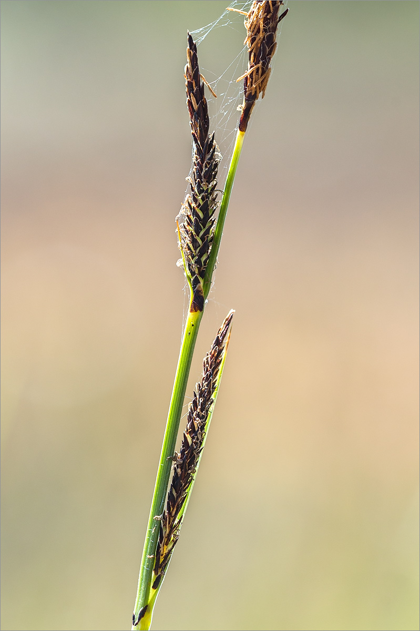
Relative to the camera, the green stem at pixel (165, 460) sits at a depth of 0.041 metres.
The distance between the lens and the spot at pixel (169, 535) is 0.041 metres.
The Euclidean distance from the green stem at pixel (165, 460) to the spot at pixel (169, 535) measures 0.007 metres.
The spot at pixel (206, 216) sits 0.038 metres from the camera.
